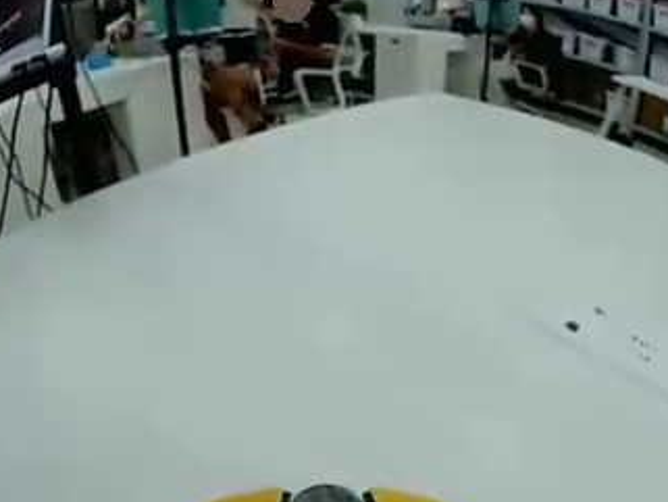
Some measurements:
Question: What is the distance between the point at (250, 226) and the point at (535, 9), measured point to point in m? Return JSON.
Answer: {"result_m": 5.18}

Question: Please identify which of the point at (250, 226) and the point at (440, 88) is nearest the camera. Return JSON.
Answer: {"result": "point at (250, 226)"}

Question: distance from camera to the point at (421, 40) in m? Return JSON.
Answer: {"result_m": 2.93}

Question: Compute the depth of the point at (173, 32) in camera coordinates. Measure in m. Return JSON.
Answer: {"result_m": 1.45}

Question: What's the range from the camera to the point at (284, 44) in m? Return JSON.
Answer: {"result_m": 2.13}

